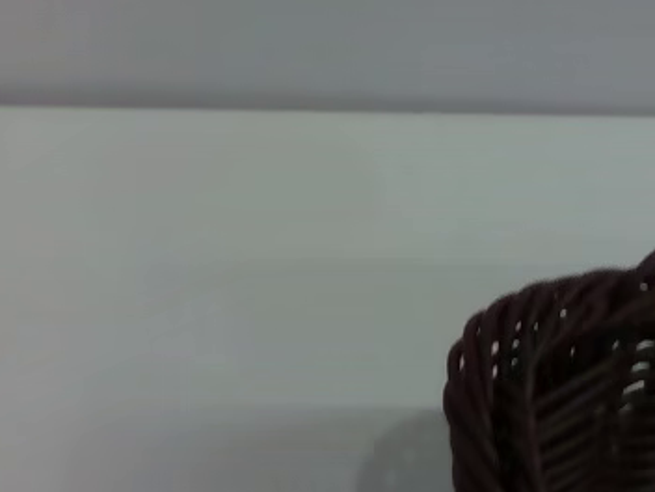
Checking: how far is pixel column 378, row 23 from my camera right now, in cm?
Roughly 57.0 cm.
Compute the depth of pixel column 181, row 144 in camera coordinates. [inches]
Roughly 22.3 in.
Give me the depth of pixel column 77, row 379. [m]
Roughly 0.450 m.
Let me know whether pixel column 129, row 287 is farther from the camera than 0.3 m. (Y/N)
Y.
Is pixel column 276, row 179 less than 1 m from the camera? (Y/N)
Y.
